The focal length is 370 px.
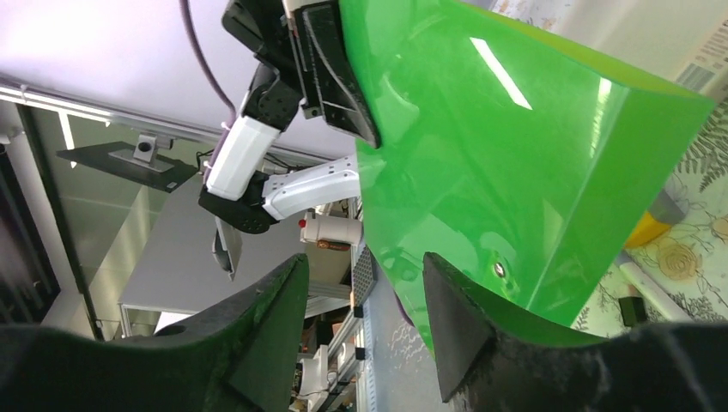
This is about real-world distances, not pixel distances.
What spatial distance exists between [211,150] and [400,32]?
77.7cm

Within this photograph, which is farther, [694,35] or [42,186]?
[42,186]

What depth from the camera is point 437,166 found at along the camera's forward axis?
22.6 centimetres

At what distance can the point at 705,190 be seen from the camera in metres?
0.271

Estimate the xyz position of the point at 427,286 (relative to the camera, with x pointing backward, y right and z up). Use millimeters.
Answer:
(-130, 21, -27)

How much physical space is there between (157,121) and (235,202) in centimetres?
43.3

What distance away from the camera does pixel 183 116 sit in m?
0.830

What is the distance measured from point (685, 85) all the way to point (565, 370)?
13.39 inches

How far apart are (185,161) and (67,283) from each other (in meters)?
3.626

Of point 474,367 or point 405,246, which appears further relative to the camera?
point 405,246

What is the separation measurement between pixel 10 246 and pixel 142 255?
151.8cm

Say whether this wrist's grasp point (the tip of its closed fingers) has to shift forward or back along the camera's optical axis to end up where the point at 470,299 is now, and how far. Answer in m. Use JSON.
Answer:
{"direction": "back", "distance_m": 0.060}

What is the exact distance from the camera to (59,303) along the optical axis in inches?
140.96

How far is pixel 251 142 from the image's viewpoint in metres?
0.483

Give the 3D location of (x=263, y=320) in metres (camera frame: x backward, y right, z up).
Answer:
(-0.081, -0.023, -0.024)

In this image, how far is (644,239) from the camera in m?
0.296

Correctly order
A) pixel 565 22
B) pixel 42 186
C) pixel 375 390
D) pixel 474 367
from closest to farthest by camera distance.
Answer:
pixel 474 367
pixel 565 22
pixel 375 390
pixel 42 186

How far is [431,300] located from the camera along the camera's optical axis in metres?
0.121

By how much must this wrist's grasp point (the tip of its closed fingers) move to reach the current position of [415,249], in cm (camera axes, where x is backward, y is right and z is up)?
(-13.3, 3.8, -1.1)

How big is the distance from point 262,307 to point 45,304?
458.2 cm

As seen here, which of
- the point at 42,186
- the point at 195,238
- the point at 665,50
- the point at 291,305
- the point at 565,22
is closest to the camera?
the point at 291,305

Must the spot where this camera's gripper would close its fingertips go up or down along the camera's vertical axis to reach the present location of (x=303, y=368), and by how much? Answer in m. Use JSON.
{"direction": "down", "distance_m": 0.459}

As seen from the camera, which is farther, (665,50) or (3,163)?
(3,163)

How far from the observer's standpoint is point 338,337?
1026 mm

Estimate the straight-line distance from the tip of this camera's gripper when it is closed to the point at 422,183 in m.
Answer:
0.114

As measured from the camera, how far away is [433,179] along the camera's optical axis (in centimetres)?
23.5

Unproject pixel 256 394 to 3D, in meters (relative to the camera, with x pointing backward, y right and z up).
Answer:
(-0.075, -0.023, -0.038)
